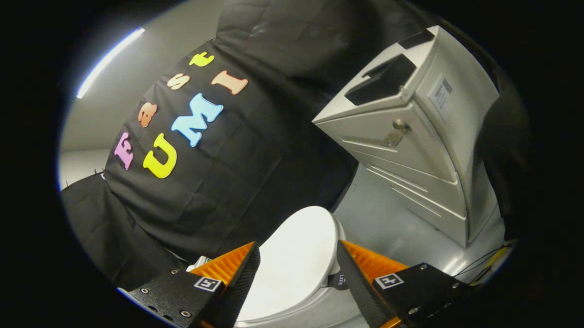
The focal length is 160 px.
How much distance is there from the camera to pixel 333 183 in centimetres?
111.8

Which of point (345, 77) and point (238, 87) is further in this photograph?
point (238, 87)

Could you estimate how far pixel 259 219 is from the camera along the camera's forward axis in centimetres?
101.1

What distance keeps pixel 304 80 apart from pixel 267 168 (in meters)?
0.701

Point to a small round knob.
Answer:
(400,124)

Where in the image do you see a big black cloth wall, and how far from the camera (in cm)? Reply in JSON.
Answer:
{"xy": [256, 154], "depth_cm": 103.1}

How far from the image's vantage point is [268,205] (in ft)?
3.367

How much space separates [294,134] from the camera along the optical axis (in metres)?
1.082

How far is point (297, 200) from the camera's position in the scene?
3.481ft

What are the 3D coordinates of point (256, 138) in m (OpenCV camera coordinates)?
(-0.232, -0.195, 1.037)

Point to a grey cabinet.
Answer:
(426, 139)

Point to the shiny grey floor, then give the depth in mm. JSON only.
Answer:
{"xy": [390, 223], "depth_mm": 570}

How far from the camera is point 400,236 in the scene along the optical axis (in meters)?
0.479

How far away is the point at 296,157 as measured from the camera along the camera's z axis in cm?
107.4

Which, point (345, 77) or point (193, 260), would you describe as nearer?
point (345, 77)

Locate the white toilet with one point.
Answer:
(295, 293)

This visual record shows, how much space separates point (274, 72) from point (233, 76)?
33.1 centimetres

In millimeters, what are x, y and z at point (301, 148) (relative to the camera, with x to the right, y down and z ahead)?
(61, -123, 1085)

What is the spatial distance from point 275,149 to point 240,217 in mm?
567

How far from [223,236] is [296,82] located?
1.301 metres

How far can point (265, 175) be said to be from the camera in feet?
3.394

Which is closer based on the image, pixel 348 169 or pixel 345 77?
pixel 345 77
